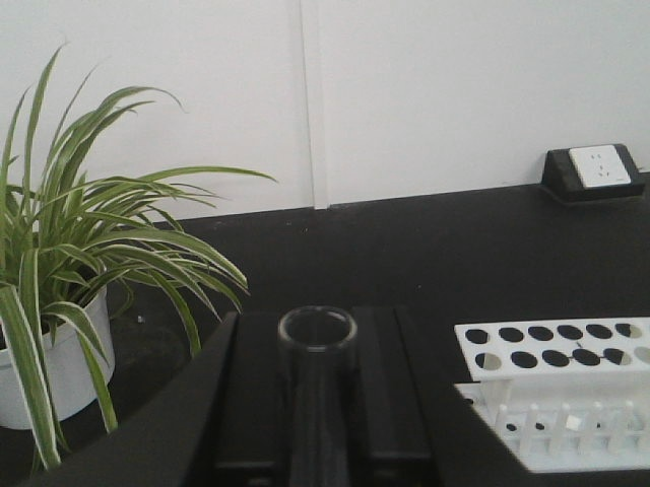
What's the range from the camera to point (490, 114)?
Around 90.4 cm
What's the range from the camera to point (455, 56)?
Around 84.5 cm
What's the range from the camera to point (409, 390)?
Around 8.6 cm
What's the range from the camera to point (623, 158)?
Around 92.4 cm
What's the range from the camera to point (150, 433)?
Around 7.1 cm
What's the range from the camera to point (111, 341)?
Around 60.6 cm
Give me the direct distance from point (409, 390) to point (455, 56).
Around 84.9 cm
Looking at this photo, what's the depth of point (432, 46)?
Around 83.3 cm
